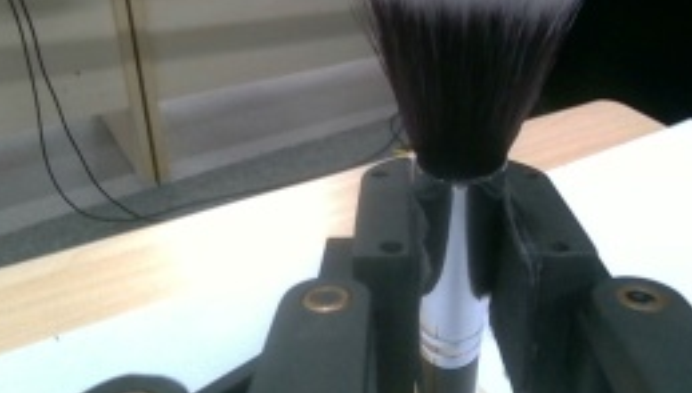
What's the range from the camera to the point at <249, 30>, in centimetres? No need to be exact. 146
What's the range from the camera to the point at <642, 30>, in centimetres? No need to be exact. 118
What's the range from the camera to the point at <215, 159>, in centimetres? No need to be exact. 166
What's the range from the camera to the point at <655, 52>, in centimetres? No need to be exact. 116
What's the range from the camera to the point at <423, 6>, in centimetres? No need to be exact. 7
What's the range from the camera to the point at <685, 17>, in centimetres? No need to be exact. 108
